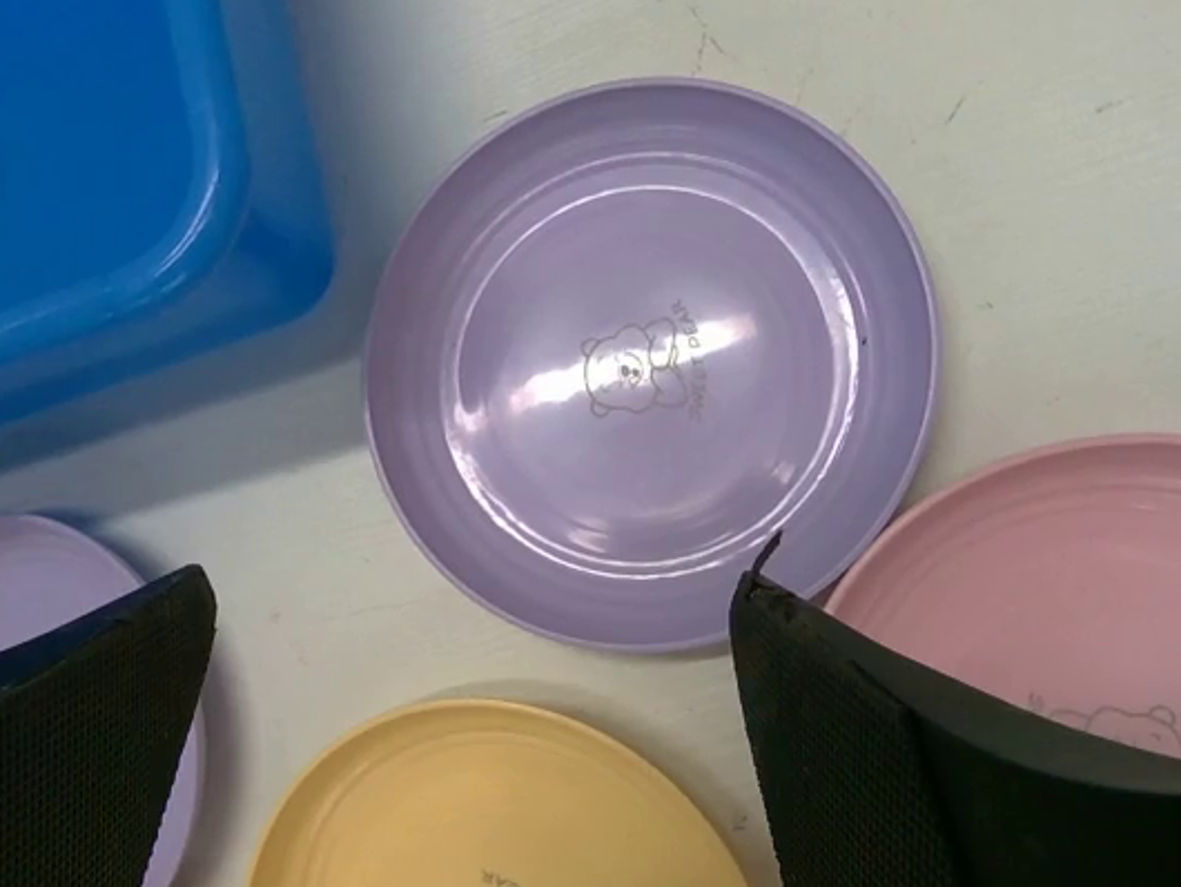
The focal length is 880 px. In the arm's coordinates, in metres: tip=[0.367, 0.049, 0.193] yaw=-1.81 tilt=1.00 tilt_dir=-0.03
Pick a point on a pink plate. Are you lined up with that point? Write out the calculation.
Pink plate: pixel (1052, 593)
Going straight down, the gripper lands at: (639, 577)
Offset right in the image ≈ 0.135 m
Offset up in the image ≈ -0.004 m
Image right, in the arm's axes = (cos(yaw), sin(yaw)) = (cos(-1.81), sin(-1.81)) = (-0.237, -0.972)
Image up, in the arm's axes = (-sin(yaw), cos(yaw)) = (0.972, -0.237)
Move = offset right * image right + offset up * image up = 0.135 * (-0.237, -0.972) + (-0.004) * (0.972, -0.237) = (-0.036, -0.130) m
Goal = tip + move = (0.367, 0.049) + (-0.036, -0.130) = (0.331, -0.081) m
Length of the move = sqrt((-0.036)^2 + (-0.130)^2) = 0.135 m
Lined up (within 0.02 m)? 0.135 >= 0.02, so no
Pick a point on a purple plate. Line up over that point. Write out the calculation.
Purple plate: pixel (651, 357)
Going straight down, the gripper lands at: (639, 577)
Offset right in the image ≈ 0.005 m
Offset up in the image ≈ 0.080 m
Image right, in the arm's axes = (cos(yaw), sin(yaw)) = (cos(-1.81), sin(-1.81)) = (-0.237, -0.972)
Image up, in the arm's axes = (-sin(yaw), cos(yaw)) = (0.972, -0.237)
Move = offset right * image right + offset up * image up = 0.005 * (-0.237, -0.972) + 0.080 * (0.972, -0.237) = (0.077, -0.024) m
Goal = tip + move = (0.367, 0.049) + (0.077, -0.024) = (0.444, 0.025) m
Length of the move = sqrt(0.077^2 + (-0.024)^2) = 0.081 m
Lined up already (within 0.02 m)? 0.081 >= 0.02, so no
